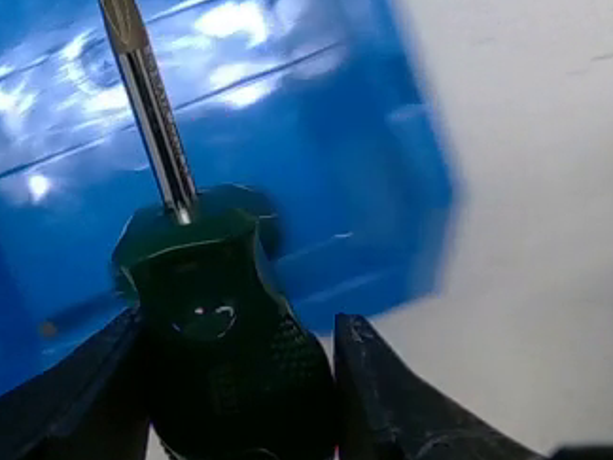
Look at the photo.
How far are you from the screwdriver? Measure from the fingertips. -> About 0.8 in.
